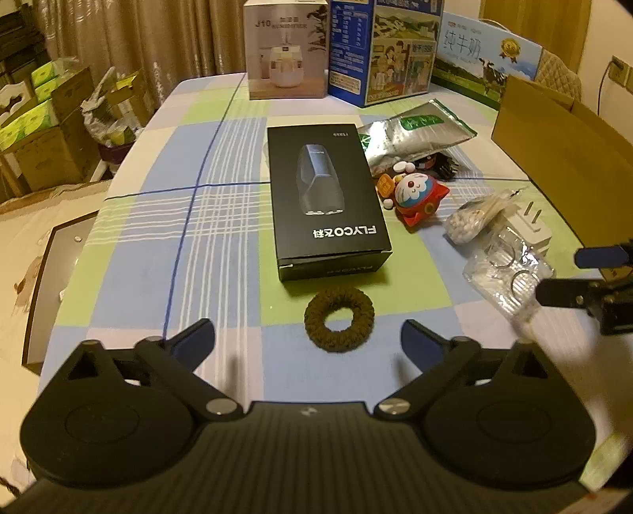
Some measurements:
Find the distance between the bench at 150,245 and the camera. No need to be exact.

25 centimeters

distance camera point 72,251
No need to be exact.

50 centimeters

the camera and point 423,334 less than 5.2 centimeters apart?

no

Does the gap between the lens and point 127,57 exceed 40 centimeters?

yes

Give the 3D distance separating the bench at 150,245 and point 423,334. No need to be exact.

24 centimeters

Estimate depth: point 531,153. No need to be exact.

34 centimeters

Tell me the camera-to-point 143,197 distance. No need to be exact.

29 centimeters

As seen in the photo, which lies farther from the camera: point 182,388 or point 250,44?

point 250,44

